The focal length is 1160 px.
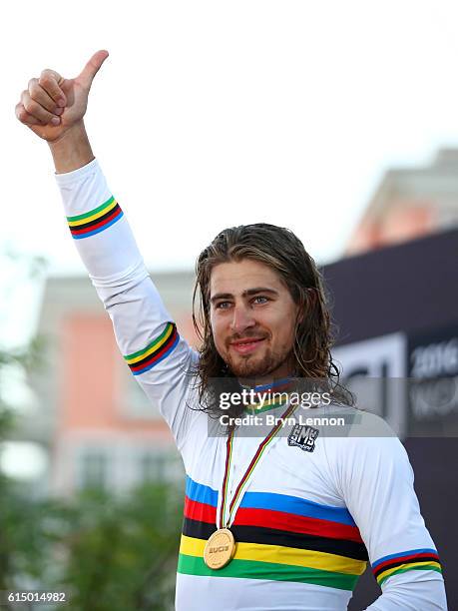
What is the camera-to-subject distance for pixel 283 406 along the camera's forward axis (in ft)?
9.02

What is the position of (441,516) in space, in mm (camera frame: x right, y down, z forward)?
(748, 743, 4074)

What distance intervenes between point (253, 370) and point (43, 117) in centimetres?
81

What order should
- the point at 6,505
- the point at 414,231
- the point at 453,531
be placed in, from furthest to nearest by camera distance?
1. the point at 414,231
2. the point at 6,505
3. the point at 453,531

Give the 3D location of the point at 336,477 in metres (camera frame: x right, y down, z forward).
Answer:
(0.24, 0.38, 2.54)

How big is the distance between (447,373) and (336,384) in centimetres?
167

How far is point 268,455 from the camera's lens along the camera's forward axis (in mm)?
2648

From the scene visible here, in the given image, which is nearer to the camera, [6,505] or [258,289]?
[258,289]

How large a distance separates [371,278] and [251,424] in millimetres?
2194

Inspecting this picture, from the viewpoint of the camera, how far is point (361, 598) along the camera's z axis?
382 cm

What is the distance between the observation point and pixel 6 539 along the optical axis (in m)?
7.90

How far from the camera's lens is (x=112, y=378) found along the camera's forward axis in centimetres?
2855

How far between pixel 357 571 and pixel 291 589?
0.58 ft

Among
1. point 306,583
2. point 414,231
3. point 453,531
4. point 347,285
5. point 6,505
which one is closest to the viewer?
point 306,583

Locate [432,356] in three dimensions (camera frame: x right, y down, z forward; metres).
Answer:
(0.78, 0.20, 4.43)

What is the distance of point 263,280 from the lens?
107 inches

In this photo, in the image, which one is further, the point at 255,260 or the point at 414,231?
the point at 414,231

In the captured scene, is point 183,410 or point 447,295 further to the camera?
point 447,295

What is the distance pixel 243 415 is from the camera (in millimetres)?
2793

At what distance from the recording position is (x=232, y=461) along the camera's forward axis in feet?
8.86

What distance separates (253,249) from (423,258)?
1970 millimetres

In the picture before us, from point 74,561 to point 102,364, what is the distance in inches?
781

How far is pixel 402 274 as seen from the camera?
468cm
